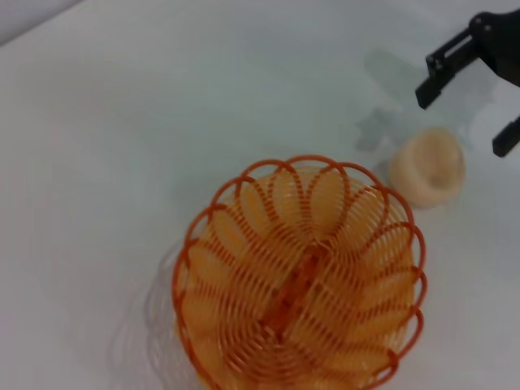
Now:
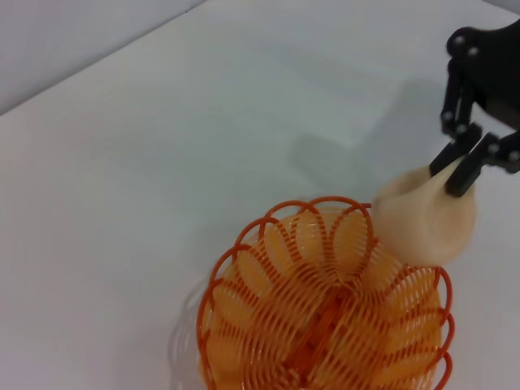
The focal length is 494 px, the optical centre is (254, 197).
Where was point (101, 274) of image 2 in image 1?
[74, 233]
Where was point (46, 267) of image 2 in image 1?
[17, 226]
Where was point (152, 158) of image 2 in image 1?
[126, 113]
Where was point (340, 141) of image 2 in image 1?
[321, 99]
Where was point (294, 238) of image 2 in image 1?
[271, 197]
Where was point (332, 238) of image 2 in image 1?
[309, 197]
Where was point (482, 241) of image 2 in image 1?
[458, 201]
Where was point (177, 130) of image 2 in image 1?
[152, 84]
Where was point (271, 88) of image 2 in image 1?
[251, 42]
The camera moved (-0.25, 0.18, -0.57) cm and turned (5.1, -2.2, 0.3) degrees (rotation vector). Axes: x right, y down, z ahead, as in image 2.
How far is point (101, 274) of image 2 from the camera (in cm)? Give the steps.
In image 1: (74, 233)
Lens distortion: small
Without the rotation = (74, 233) rotated by (-5.1, 2.2, -0.3) degrees = (94, 278)
Parallax in x = 94 - 101 = -7 px, too small to triangulate
Depth ~ 32.4 cm
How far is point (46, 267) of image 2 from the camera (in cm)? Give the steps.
In image 1: (17, 226)
Lens distortion: small
Without the rotation = (17, 226) rotated by (-5.1, 2.2, -0.3) degrees = (38, 271)
Parallax in x = 38 - 46 = -8 px, too small to triangulate
Depth ~ 32.1 cm
